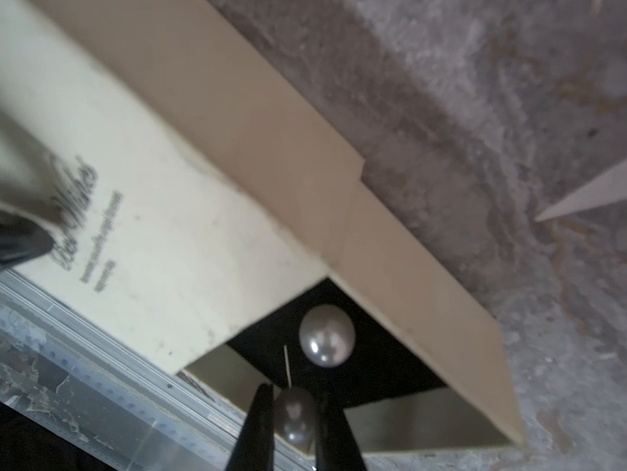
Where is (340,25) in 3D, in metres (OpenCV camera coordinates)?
(0.005, -0.039, 0.061)

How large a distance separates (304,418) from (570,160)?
0.086 metres

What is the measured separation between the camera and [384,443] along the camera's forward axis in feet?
0.326

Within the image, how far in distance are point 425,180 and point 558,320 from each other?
0.185 ft

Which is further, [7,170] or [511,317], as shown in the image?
[511,317]

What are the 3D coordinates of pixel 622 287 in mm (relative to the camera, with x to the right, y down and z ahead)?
(75, 12, 80)

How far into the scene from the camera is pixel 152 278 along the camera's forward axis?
67mm

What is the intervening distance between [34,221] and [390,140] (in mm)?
83

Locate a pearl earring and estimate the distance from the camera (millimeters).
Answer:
(295, 421), 87 millimeters

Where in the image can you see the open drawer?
[423,297]

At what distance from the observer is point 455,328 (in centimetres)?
7.7

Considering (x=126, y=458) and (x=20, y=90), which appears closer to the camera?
(x=20, y=90)

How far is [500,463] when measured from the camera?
15.1 cm

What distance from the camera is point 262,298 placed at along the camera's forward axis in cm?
6.1

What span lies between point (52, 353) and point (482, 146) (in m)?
0.328

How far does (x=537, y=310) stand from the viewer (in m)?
0.091

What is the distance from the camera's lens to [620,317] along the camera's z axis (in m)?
0.086

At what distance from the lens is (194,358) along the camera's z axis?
0.276 feet

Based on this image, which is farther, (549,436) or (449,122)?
(549,436)
